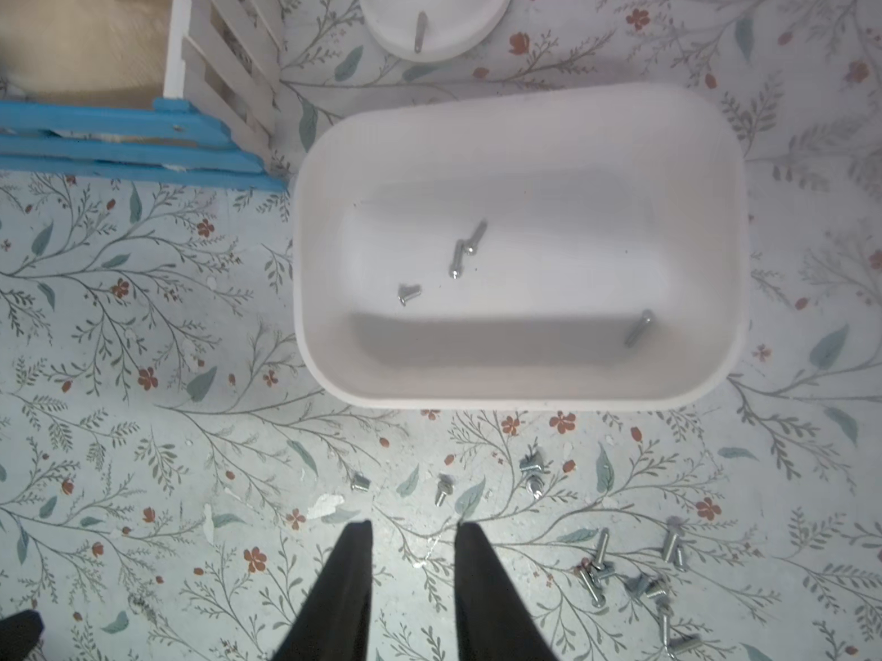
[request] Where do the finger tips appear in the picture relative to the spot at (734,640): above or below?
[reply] The finger tips appear above the spot at (734,640) in the picture.
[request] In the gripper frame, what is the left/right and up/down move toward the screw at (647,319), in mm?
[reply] Move the gripper 159 millimeters to the right and 21 millimeters down.
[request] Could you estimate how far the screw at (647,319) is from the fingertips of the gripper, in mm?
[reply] Estimated at 235 millimeters.
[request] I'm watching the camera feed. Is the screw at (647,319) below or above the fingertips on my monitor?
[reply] In the shot, the screw at (647,319) is above the fingertips.
